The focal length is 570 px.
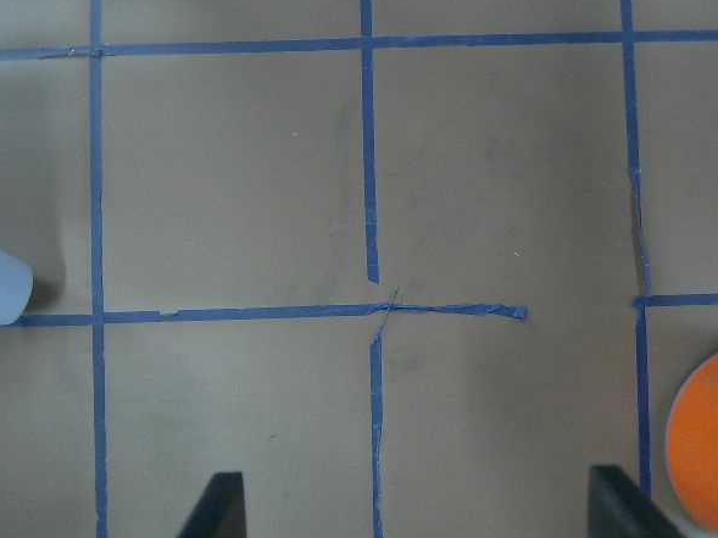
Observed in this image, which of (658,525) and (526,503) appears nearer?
(658,525)

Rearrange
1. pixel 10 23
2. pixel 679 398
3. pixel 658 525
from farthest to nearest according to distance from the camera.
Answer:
pixel 10 23, pixel 679 398, pixel 658 525

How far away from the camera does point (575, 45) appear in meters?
0.509

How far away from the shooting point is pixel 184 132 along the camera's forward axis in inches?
20.00

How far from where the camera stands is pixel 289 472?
498 millimetres

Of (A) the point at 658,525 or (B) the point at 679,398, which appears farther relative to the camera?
(B) the point at 679,398

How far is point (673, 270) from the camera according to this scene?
1.648ft

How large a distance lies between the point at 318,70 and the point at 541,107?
20.3 cm

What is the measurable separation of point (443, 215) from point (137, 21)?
32.3 centimetres

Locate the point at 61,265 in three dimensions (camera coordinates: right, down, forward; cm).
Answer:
(-26.3, -0.3, 50.5)

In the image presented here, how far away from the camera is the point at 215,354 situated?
50.2cm

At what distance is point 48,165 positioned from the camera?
50.8cm

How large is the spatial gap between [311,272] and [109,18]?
29.0 centimetres

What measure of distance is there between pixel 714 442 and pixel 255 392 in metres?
0.376

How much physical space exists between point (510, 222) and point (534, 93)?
0.119 m

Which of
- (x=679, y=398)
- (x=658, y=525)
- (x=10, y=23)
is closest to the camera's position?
(x=658, y=525)

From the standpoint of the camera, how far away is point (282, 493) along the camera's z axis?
0.498m

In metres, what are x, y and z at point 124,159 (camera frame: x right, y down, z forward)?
(-0.208, -0.097, 0.508)

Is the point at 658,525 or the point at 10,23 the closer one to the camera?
the point at 658,525

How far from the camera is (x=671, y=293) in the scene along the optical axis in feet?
1.646

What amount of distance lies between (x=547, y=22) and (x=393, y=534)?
0.478m

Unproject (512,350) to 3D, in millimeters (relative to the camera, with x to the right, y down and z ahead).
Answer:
(137, 73, 501)

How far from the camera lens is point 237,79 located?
1.671ft
